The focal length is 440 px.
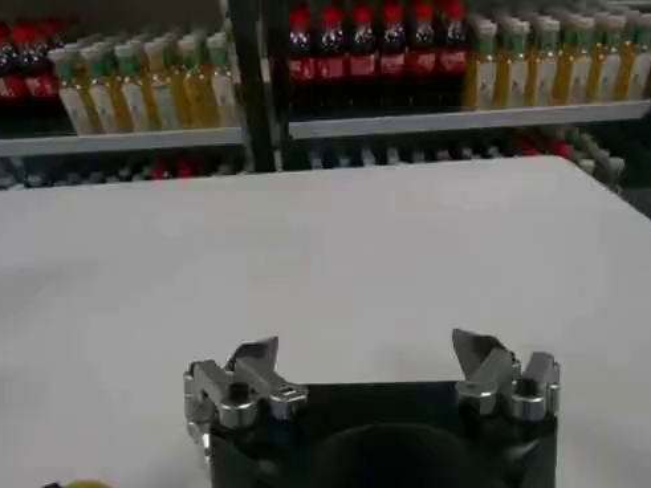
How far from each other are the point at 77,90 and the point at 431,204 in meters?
0.973

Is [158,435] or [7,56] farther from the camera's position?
[7,56]

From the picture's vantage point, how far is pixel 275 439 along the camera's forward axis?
0.415 feet

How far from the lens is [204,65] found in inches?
42.36

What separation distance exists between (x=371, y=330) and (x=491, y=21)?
98.1 cm

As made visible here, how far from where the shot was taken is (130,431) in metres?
0.275

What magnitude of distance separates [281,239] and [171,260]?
11.1cm

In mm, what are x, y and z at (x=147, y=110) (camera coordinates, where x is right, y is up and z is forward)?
(-431, 324, 1107)

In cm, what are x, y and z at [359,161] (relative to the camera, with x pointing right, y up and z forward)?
(9.9, 23.3, 124.2)

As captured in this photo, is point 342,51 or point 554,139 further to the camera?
point 554,139

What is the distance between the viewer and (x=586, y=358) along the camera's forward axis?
28.9cm

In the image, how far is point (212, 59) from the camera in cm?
105.9

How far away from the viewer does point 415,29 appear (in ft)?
3.313

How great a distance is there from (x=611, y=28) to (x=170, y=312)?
113.4 centimetres

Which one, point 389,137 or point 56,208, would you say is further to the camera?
point 389,137

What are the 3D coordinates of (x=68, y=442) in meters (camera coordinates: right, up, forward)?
(-0.155, -0.120, 0.273)

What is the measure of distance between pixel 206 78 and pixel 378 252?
32.66 inches

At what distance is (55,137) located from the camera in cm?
112.1

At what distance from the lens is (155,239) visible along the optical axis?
490mm

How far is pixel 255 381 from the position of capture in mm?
148

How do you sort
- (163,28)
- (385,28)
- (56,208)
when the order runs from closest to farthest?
1. (56,208)
2. (385,28)
3. (163,28)

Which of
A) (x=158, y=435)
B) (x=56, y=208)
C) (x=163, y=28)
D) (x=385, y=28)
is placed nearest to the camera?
(x=158, y=435)

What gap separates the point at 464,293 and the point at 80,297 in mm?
339
